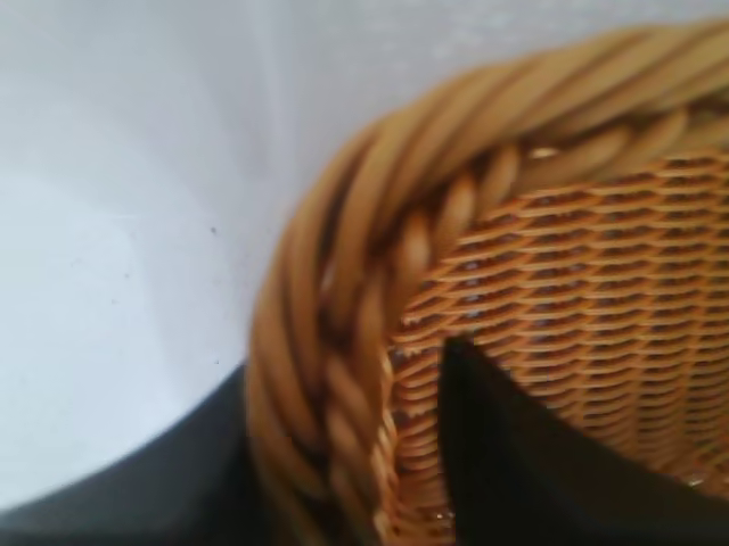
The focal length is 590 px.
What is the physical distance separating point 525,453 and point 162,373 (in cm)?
11.5

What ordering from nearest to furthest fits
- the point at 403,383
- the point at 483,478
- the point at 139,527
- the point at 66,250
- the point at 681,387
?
the point at 139,527 → the point at 483,478 → the point at 66,250 → the point at 403,383 → the point at 681,387

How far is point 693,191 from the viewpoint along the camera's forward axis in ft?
0.56

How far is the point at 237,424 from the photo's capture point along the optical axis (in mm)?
85

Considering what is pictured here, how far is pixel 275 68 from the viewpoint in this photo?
0.14 meters

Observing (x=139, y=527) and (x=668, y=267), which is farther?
(x=668, y=267)

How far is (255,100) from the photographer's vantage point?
0.469ft

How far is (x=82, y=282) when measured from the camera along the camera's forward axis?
0.480 ft

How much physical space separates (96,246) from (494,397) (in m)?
0.10

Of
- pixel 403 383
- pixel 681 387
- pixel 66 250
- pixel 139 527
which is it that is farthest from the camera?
pixel 681 387

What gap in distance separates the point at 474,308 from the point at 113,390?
100mm

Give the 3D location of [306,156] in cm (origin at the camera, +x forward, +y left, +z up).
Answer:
(15.1, 1.7, 2.6)

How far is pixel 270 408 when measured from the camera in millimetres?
100

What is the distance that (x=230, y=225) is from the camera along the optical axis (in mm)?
152

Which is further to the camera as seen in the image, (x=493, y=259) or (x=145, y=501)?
(x=493, y=259)

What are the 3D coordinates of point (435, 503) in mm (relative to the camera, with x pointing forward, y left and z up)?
(192, -21, -80)

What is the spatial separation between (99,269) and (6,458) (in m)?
0.06

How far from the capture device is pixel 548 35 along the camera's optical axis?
158 millimetres

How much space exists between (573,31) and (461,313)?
0.08 metres

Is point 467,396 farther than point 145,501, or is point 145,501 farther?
point 467,396

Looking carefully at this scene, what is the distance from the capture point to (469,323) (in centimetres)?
16.6

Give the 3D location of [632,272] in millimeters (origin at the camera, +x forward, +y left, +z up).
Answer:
(175, -77, -4)

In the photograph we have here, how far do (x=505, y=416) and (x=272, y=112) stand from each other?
0.09 metres
